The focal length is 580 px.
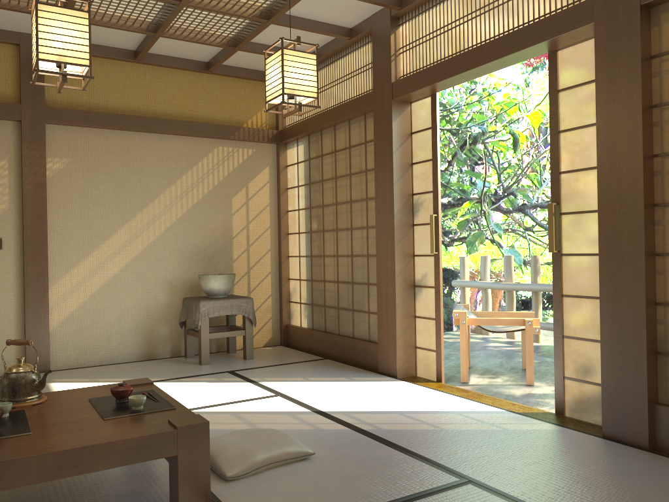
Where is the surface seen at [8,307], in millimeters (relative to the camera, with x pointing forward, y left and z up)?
(5069, 2849, -494)

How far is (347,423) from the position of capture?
11.2 feet

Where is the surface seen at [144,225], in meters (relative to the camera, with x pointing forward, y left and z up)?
(5.68, 1.86, 0.25)

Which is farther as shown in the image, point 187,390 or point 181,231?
point 181,231

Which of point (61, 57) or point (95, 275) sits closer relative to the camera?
point (61, 57)

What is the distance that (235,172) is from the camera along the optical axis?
618 centimetres

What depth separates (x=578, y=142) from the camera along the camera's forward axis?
343cm

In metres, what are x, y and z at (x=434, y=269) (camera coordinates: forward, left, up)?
(4.54, -0.78, -0.15)

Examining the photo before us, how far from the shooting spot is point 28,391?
2663mm

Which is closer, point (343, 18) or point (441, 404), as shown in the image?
point (441, 404)

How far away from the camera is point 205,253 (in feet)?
19.7

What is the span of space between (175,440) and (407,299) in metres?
2.76

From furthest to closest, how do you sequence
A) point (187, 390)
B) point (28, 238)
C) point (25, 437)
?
point (28, 238), point (187, 390), point (25, 437)

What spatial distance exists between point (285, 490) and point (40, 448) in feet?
3.24

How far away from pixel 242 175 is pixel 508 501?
4.62m

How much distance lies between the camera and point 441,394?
406 centimetres

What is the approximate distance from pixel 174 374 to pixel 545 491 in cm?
337

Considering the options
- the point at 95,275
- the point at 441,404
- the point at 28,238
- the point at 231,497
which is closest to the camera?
the point at 231,497

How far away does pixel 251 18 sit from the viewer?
466cm

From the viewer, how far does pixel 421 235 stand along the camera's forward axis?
466 cm

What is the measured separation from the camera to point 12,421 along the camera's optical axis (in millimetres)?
2380

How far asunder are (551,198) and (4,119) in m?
4.55

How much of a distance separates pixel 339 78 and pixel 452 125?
217 inches
